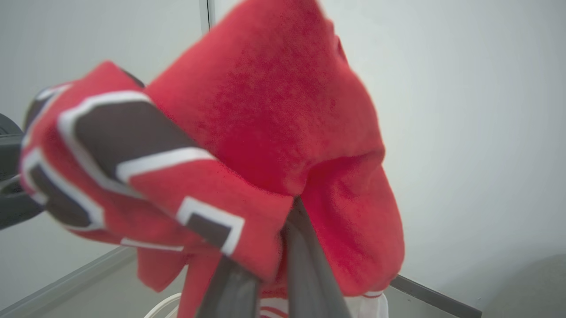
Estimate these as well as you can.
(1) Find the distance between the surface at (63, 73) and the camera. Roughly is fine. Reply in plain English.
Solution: Around 457 millimetres.
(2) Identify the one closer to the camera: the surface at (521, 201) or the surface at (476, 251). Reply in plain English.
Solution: The surface at (521, 201) is the nearer one.
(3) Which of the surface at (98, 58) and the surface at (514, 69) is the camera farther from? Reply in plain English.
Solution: That would be the surface at (98, 58).
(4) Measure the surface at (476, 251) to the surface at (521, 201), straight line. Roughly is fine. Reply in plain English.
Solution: Best guess: 142 millimetres.
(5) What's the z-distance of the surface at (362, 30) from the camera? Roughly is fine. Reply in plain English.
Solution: Maybe 436 millimetres.
